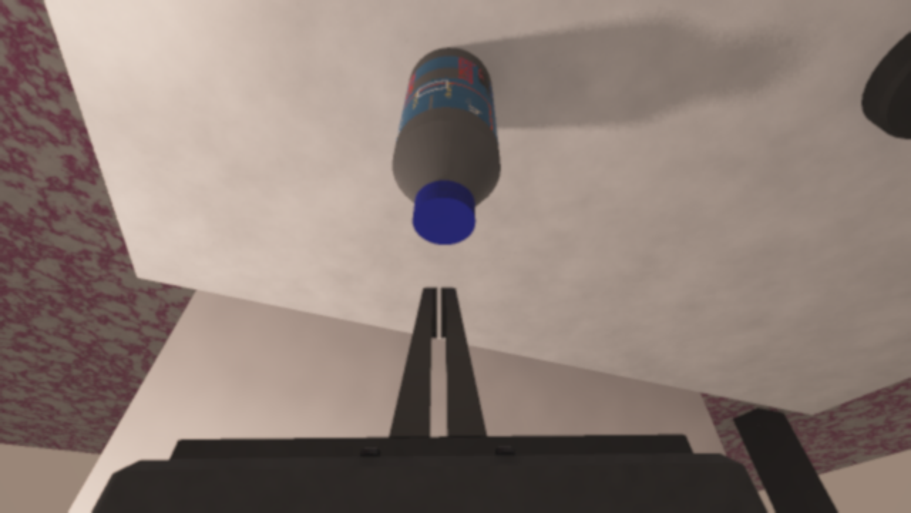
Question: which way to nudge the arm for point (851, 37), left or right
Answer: Right.

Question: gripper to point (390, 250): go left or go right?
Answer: Left.

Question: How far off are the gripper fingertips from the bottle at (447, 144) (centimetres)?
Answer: 7.7cm.

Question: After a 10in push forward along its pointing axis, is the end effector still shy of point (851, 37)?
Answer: No.

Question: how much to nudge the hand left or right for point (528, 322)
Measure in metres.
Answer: 0.101m right.

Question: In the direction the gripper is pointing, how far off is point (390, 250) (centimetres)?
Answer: 19.3cm.

